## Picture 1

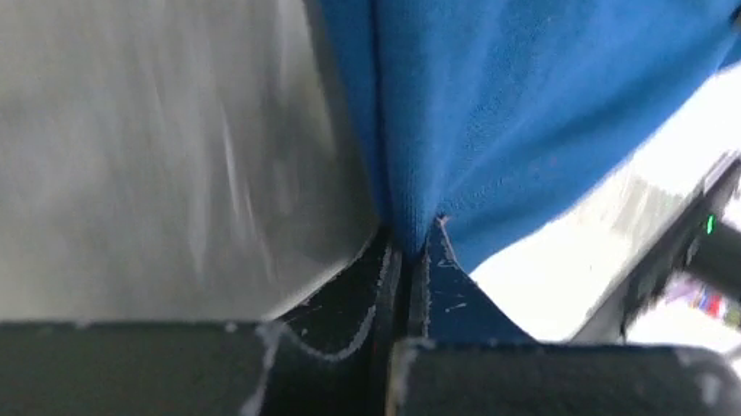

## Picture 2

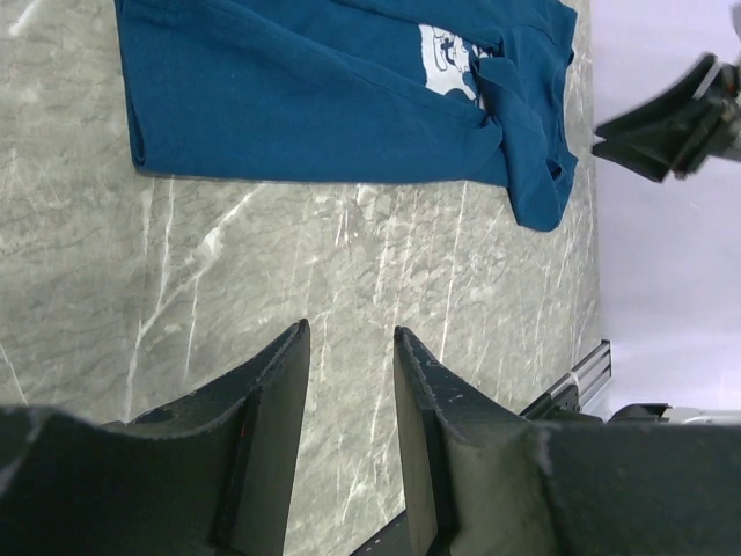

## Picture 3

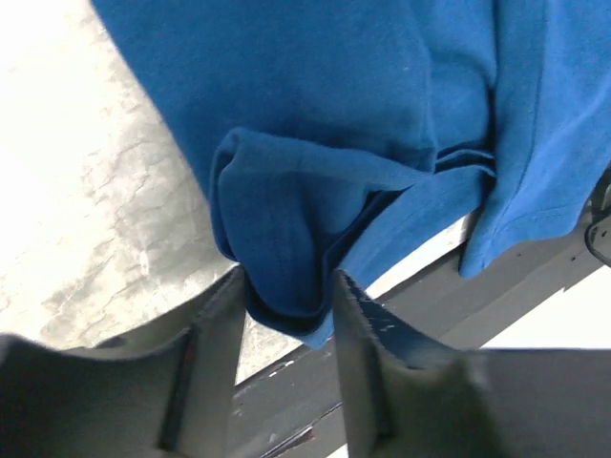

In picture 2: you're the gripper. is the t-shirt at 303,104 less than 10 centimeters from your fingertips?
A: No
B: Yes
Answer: A: No
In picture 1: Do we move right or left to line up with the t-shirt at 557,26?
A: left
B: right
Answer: B: right
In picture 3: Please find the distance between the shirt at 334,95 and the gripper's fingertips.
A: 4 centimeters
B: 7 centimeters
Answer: B: 7 centimeters
